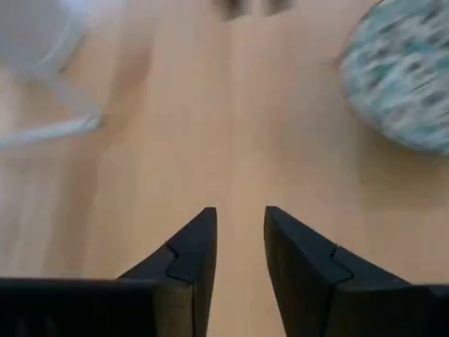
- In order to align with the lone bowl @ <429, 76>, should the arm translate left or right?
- right
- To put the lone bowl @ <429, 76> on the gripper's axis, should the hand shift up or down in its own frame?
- up
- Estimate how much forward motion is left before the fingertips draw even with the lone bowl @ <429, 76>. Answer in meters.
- 0.125 meters
